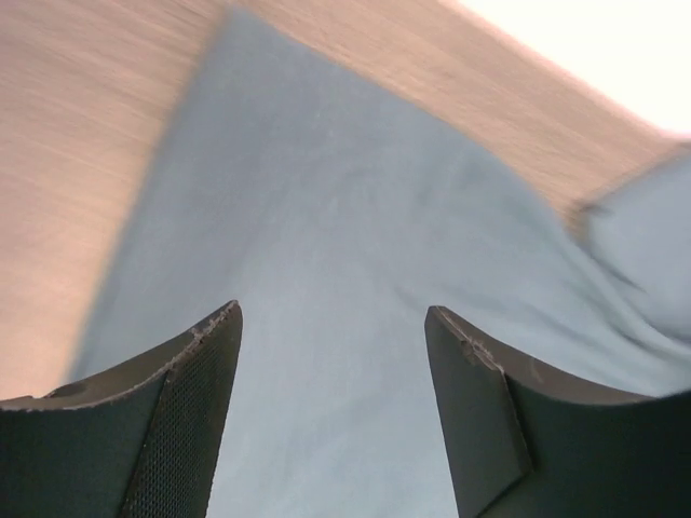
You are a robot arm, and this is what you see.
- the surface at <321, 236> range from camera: 12.3 in
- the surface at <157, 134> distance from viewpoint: 11.0 in
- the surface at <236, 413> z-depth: 12.5 in
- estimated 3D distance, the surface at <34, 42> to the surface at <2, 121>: 2.1 in
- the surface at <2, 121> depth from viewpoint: 10.3 in
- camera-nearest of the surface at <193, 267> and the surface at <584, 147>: the surface at <193, 267>
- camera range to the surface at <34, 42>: 10.2 in
